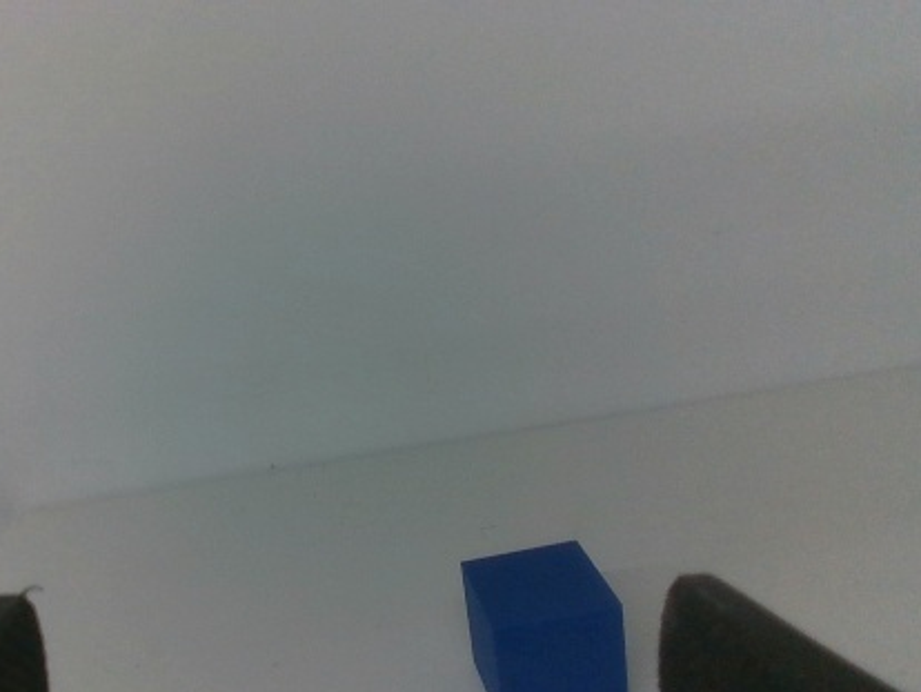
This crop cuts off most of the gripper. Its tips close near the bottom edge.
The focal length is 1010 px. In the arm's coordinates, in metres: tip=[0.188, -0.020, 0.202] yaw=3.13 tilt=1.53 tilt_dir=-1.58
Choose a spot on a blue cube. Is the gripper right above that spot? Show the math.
Blue cube: pixel (548, 637)
Going straight down, the gripper lands: below the image
Error right in the image ~ 0.063 m
Error up in the image ~ 0.213 m
Image right, in the arm's axes = (cos(yaw), sin(yaw)) = (cos(3.13), sin(3.13)) = (-1.000, 0.012)
Image up, in the arm's axes = (-sin(yaw), cos(yaw)) = (-0.012, -1.000)
Move = error right * image right + error up * image up = 0.063 * (-1.000, 0.012) + 0.213 * (-0.012, -1.000) = (-0.066, -0.212) m
Target = tip + move = (0.188, -0.020) + (-0.066, -0.212) = (0.122, -0.232) m
Distance to move = sqrt((-0.066)**2 + (-0.212)**2) = 0.222 m
Lined up (within 0.02 m)? 0.222 >= 0.02, so no
